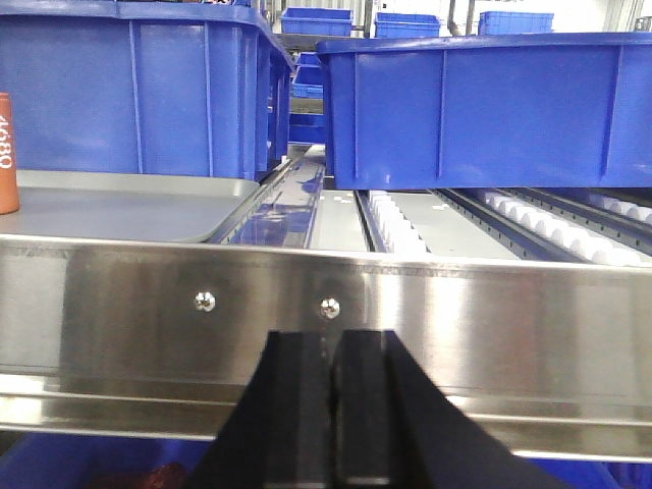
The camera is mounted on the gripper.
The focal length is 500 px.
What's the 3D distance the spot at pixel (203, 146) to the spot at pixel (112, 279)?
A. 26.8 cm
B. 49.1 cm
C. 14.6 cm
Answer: A. 26.8 cm
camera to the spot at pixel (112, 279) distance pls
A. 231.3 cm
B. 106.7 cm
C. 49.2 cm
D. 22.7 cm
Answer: D. 22.7 cm
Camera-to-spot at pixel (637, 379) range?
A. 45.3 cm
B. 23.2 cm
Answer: B. 23.2 cm
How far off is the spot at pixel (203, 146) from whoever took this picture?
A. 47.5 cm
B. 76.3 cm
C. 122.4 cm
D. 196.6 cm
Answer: A. 47.5 cm
